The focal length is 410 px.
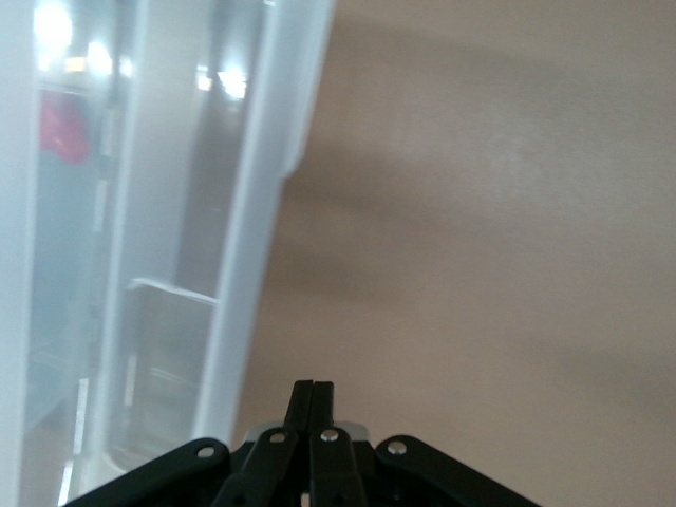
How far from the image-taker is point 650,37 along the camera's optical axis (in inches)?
9.93

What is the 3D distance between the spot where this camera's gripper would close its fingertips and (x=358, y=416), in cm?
19.9

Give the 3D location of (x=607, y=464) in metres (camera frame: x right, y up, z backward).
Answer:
(0.208, -0.163, -0.316)

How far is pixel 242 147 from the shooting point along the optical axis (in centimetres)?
31.1

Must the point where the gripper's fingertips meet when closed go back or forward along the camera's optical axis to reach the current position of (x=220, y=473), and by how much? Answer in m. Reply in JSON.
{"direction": "back", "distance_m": 0.058}

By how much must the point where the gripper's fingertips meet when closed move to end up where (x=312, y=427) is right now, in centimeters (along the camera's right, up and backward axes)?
(0.2, 0.6, 3.8)

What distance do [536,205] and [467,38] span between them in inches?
4.81

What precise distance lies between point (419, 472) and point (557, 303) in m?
0.24

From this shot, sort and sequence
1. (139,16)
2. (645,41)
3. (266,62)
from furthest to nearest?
(139,16)
(645,41)
(266,62)

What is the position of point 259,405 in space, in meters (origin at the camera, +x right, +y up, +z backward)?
(-0.072, -0.133, -0.361)

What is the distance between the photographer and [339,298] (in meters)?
0.33

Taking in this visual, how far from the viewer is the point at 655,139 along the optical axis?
26.3 cm

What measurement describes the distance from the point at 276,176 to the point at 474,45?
0.536ft

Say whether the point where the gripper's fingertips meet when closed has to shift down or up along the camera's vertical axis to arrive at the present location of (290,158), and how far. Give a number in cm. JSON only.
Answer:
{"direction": "up", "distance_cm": 11.6}

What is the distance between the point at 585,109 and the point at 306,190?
0.20m

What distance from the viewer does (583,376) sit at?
304 millimetres

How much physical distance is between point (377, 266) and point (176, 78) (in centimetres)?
20.7

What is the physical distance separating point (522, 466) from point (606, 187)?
8.91 inches

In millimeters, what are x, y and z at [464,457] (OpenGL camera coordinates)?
(102, -168, -336)

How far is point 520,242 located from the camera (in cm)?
29.2

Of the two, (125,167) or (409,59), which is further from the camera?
(125,167)

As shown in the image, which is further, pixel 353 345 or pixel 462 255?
pixel 353 345

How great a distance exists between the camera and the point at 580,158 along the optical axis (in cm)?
27.3

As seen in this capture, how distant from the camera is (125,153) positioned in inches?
12.48

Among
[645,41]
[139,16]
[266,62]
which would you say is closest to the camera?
[266,62]

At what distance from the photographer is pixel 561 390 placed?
0.31m

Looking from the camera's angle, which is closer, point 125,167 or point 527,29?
point 527,29
